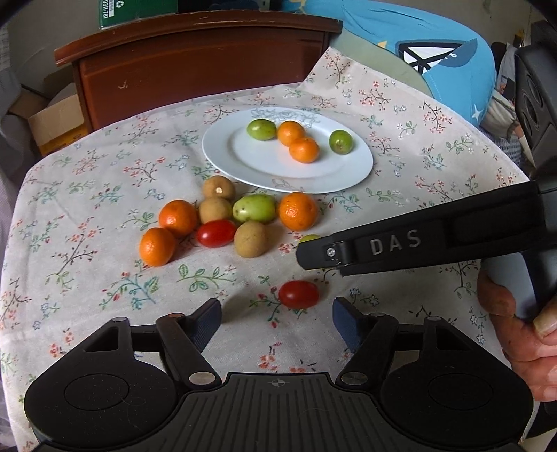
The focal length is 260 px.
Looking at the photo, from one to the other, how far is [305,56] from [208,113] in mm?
229

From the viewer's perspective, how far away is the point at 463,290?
184 millimetres

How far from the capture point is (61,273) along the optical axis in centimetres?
16.4

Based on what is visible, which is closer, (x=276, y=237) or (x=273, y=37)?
(x=276, y=237)

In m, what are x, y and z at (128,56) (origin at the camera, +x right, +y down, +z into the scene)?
(-0.213, -0.260, 0.250)

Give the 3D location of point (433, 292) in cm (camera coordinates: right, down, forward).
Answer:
(12.6, 4.3, 18.3)

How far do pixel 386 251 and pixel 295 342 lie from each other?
94 mm

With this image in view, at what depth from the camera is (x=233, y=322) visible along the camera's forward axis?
0.529ft

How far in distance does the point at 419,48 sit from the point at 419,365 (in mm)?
423

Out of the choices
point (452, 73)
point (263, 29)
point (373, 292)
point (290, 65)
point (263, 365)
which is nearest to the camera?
point (263, 365)

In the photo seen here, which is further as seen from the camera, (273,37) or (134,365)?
(273,37)

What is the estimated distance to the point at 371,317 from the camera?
100 mm

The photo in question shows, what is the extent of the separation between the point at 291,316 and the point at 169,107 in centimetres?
36.4

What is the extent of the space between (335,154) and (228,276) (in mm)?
201

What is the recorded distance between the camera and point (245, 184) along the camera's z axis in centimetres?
25.1

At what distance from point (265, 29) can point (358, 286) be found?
413mm

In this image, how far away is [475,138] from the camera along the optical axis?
271mm

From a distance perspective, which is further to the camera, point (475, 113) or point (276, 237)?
point (475, 113)

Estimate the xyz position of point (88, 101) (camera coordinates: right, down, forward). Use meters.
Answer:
(-0.283, -0.206, 0.266)

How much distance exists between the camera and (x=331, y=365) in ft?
0.48

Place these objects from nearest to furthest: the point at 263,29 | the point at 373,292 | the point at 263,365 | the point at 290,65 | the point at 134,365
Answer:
the point at 134,365, the point at 263,365, the point at 373,292, the point at 263,29, the point at 290,65

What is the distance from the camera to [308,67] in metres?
0.42

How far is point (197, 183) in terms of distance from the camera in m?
0.25
